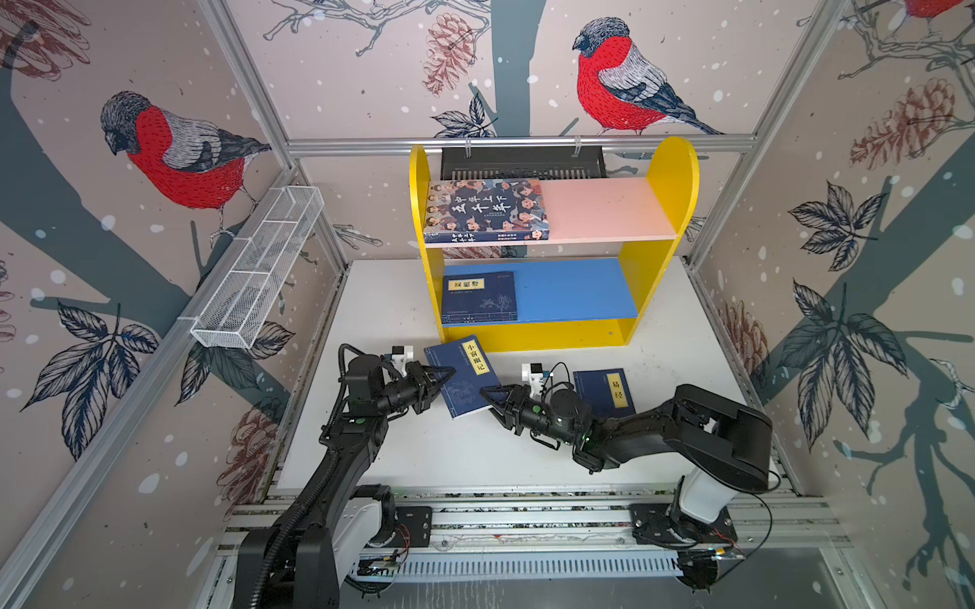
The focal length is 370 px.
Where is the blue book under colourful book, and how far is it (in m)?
(473, 298), 0.928 m
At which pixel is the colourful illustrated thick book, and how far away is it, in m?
(459, 210), 0.723 m
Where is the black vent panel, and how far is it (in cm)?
(483, 163), 95.5 cm
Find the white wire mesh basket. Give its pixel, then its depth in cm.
(231, 316), 70.6 cm
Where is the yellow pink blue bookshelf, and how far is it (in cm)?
(606, 249), 125.2 cm
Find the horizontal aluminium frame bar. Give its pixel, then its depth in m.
(704, 141), 0.937 m
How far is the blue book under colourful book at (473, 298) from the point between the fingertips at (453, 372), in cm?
20.7
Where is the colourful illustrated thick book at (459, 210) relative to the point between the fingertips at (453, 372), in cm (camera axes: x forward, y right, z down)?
-8.0, 2.2, -33.5
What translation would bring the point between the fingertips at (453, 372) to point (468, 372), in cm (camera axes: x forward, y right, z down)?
0.0, 3.2, -0.1
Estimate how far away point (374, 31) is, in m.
0.78
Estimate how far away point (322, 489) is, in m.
0.49
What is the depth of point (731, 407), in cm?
49.5
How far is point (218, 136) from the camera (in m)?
0.75
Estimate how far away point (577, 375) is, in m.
0.95
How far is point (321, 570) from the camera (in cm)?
40.4
